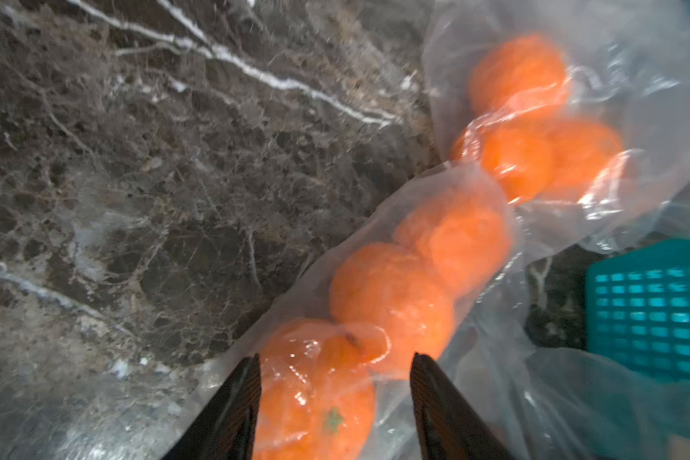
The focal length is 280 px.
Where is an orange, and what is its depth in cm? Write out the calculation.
Location: (390, 297)
Edge pixels: (354, 335), (436, 275)
Size in the image = √((436 - 354)² + (335 - 275)²) = 102 px
Real size ≈ 5.4 cm
Depth = focal length × real size / size in the image = 280 × 5.4 / 102 = 14.8 cm
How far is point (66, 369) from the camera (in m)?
0.143
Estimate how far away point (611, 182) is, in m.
0.213
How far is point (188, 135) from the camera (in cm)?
18.9
